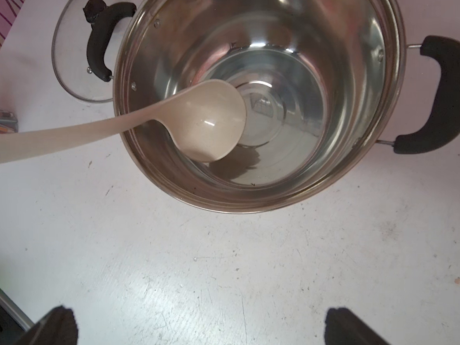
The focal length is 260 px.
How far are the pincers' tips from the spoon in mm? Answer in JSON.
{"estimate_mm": 220}
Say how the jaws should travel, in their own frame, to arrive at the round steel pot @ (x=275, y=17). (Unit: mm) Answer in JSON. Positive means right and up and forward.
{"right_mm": 83, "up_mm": 106, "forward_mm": 297}
